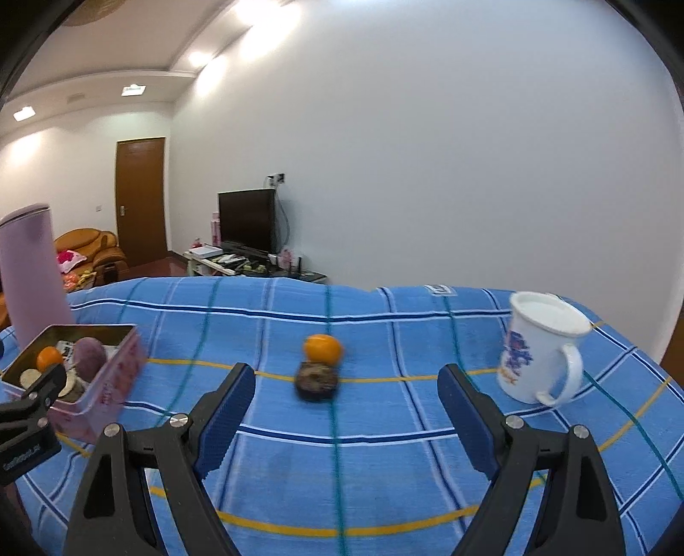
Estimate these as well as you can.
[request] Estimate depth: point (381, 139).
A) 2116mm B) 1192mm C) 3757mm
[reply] B
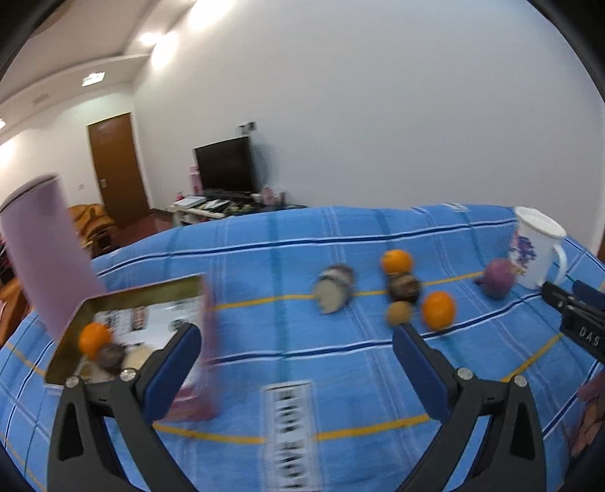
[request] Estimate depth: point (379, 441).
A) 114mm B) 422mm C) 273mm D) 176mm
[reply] A
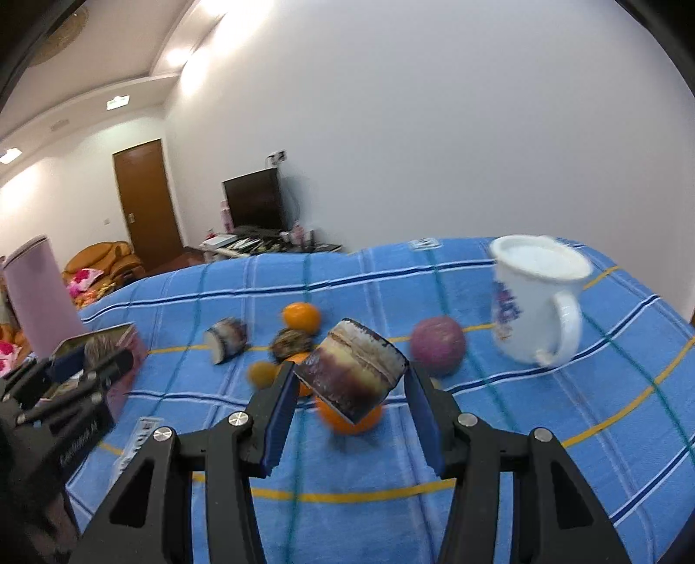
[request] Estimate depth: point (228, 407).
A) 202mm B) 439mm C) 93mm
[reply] A
